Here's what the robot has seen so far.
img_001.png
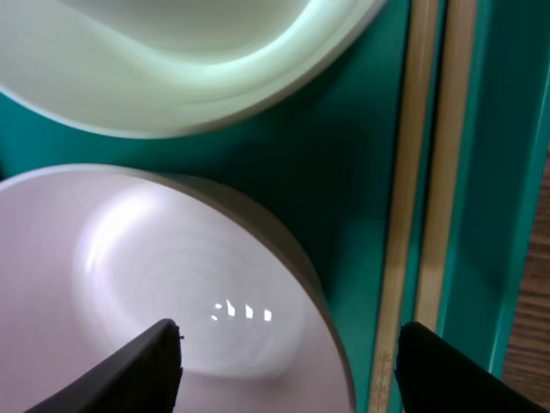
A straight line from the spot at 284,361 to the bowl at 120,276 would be sixty-eight millimetres long.
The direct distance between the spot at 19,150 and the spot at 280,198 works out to ninety-nine millimetres.
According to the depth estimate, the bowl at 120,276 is one hundred thirty-eight millimetres from the camera.
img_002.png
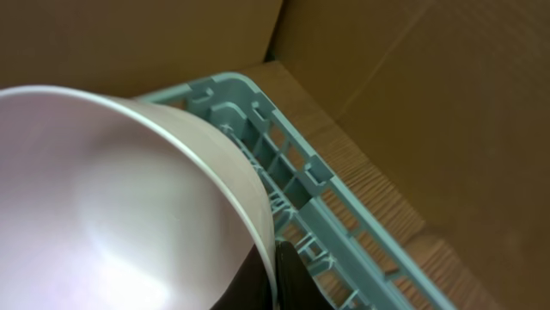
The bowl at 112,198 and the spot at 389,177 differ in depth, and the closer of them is the bowl at 112,198.
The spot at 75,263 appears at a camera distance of one hundred fifteen millimetres.
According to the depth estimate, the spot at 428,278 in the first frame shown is one hundred twenty-one millimetres from the camera.
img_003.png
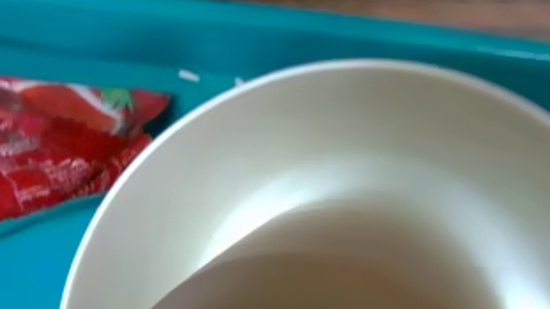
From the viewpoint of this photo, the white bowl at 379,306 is seventy-one millimetres away.
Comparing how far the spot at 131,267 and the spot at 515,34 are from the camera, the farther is the spot at 515,34.
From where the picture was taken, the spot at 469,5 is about one hundred fifty-one millimetres away.
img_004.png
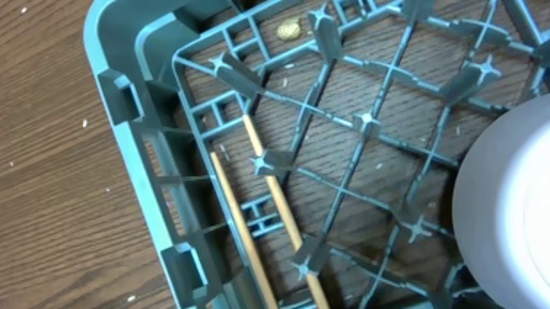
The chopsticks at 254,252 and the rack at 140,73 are one hundred twenty-eight millimetres apart.
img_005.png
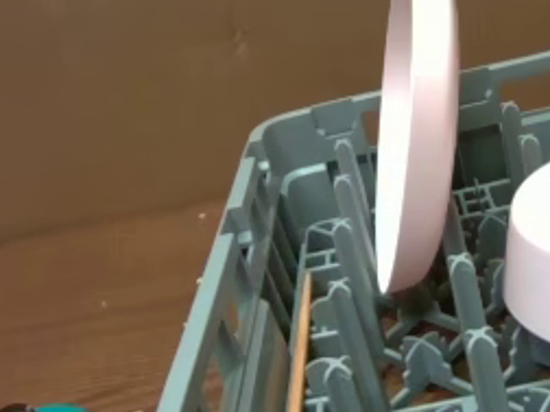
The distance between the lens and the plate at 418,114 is two hundred eighty-three millimetres.
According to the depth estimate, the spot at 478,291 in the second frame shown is three hundred fifty-nine millimetres from the camera.
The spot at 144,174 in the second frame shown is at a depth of one hundred seventeen millimetres.
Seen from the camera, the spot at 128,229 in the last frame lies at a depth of six hundred sixty-three millimetres.
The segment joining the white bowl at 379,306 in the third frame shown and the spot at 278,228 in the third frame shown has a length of forty-eight millimetres.
